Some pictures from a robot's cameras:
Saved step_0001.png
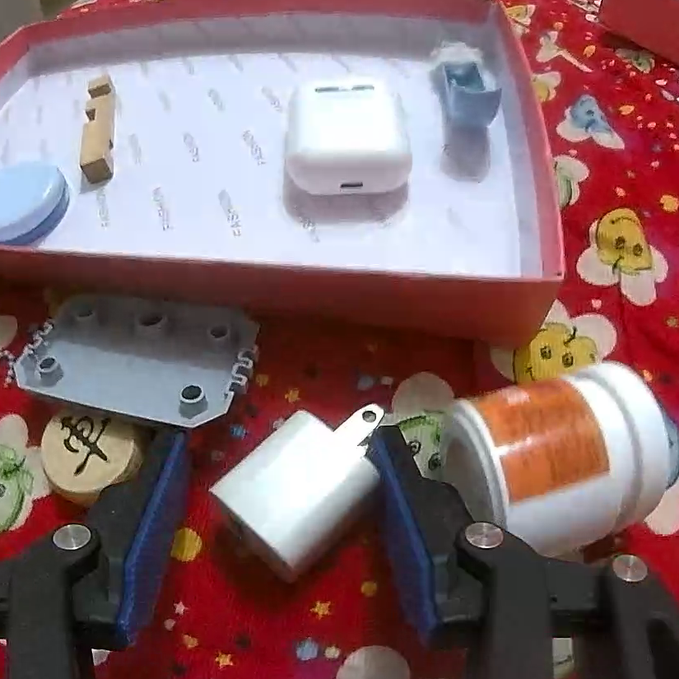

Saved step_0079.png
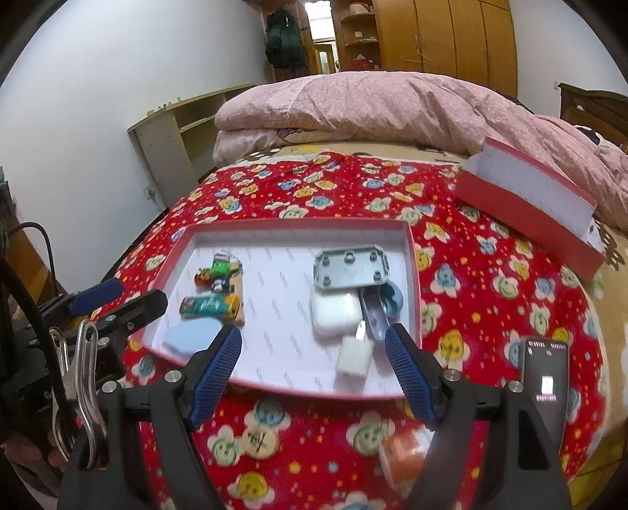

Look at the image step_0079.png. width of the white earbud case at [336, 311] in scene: 0.043 metres.
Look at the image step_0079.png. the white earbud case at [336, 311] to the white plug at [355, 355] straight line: 0.043 metres.
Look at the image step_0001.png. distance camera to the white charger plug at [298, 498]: 0.102 metres.
